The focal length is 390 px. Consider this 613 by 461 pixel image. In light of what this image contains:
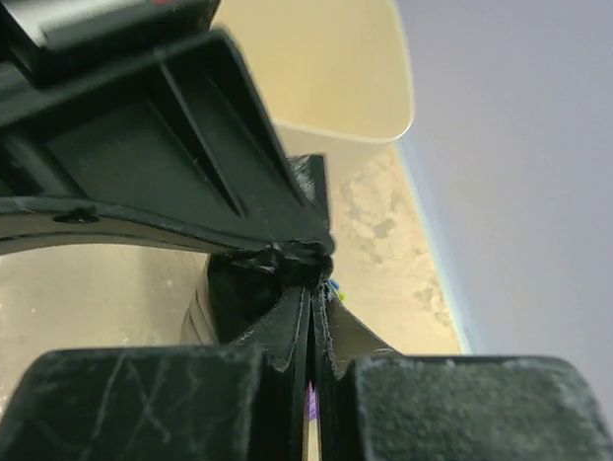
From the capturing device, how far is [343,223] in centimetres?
59.2

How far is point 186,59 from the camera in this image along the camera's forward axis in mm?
112

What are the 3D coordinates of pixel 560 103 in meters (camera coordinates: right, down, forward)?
(0.314, -0.157, 0.469)

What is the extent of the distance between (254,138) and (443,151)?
57.9 cm

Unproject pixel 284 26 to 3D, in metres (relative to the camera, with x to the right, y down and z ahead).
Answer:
(-0.024, -0.226, 0.430)

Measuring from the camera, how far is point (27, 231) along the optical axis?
95 mm

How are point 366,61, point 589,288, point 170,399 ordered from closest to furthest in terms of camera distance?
point 170,399
point 366,61
point 589,288

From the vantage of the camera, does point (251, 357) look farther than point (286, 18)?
No

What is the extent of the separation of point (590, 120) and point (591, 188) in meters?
0.078

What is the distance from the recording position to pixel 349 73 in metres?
0.443

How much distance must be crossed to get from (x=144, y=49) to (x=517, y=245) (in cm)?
56.0

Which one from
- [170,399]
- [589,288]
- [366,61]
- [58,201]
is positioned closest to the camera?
[170,399]

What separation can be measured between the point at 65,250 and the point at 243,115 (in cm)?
40.4

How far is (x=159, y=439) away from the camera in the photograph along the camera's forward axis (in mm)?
29

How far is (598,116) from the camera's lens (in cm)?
43.4

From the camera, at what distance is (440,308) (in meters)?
0.610

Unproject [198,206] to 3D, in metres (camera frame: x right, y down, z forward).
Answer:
(-0.032, -0.007, 0.116)

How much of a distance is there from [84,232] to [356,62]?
1.286 feet

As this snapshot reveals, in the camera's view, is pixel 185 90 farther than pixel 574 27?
No

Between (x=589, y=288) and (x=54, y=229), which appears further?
(x=589, y=288)

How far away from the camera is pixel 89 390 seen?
0.032 m

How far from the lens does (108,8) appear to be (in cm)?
9.0

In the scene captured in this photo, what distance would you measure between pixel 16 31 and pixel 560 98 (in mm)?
552
